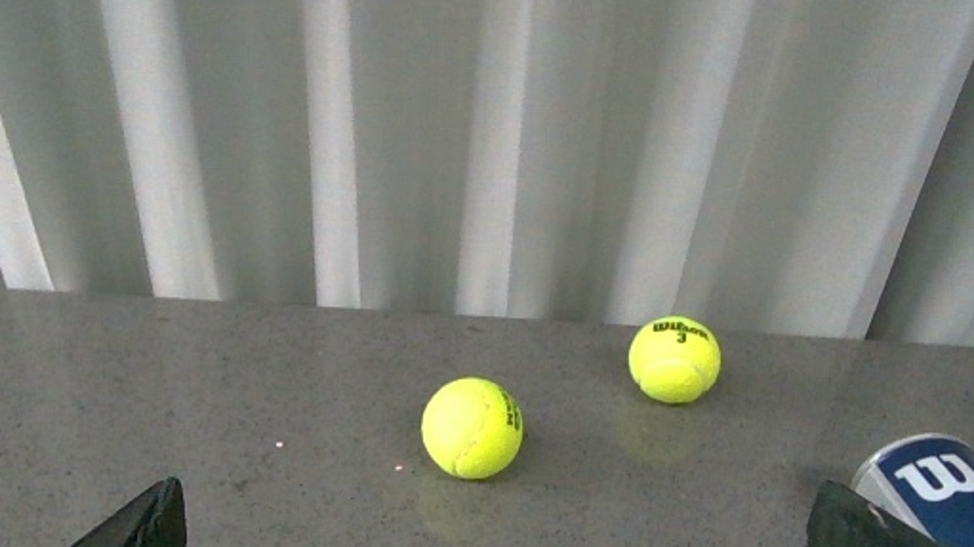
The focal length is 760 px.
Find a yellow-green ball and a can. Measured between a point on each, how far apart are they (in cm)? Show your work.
Yellow-green ball: at (673, 351), depth ≈ 57.4 cm
Can: at (927, 479), depth ≈ 36.7 cm
Gap across the image ≈ 8.4 cm
Depth gap = 57.4 − 36.7 = 20.7 cm
Distance = √(gap across the image² + depth gap²) = √(8.4² + 20.7²) = 22.3 cm
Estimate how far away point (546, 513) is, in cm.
48.8
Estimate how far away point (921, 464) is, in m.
0.372
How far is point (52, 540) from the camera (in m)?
0.442
